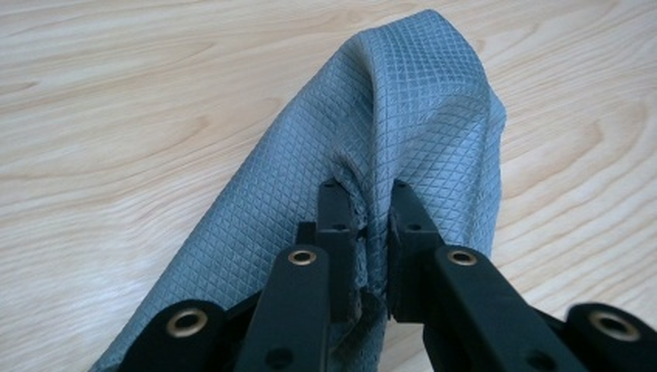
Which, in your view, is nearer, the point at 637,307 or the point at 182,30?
the point at 637,307

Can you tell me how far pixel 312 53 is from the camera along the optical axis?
0.733 ft

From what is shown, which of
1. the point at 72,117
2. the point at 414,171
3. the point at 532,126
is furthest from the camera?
the point at 532,126

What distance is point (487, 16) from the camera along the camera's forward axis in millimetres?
276

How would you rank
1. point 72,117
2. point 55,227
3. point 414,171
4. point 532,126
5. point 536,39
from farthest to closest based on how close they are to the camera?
point 536,39, point 532,126, point 72,117, point 55,227, point 414,171

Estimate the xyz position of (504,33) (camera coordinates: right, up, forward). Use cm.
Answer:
(13.9, 12.1, 26.4)

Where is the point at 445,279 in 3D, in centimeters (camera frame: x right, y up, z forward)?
(2.2, -1.8, 6.4)

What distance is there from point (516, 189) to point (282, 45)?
0.170 meters

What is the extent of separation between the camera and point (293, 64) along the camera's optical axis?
21.6 cm

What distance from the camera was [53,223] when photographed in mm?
143

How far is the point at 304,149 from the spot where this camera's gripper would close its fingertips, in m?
0.030

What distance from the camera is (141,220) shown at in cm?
14.8

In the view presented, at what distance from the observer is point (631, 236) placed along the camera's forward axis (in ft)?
0.572

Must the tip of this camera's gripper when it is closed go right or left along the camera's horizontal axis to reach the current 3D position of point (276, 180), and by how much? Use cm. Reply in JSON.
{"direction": "left", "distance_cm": 2.8}

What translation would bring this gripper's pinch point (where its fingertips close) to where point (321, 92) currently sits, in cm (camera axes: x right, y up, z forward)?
(-1.2, 4.3, 1.5)

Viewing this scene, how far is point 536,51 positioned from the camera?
0.256m

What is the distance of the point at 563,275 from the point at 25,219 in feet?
0.797

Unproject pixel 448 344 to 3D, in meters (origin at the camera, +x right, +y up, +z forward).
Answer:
(0.023, -0.031, 0.065)

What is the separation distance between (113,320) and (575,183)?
236 millimetres

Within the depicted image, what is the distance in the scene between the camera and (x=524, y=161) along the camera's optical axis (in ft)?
0.635

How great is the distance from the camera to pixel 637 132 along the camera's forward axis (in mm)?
219

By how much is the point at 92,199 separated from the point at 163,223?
3.5 cm

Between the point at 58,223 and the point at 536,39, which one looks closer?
the point at 58,223

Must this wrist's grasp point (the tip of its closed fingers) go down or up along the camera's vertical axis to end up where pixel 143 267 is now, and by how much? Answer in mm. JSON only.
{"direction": "down", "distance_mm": 26}

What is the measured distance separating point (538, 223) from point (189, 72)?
0.698 feet

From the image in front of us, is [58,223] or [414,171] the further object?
[58,223]

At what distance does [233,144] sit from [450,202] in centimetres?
11.8
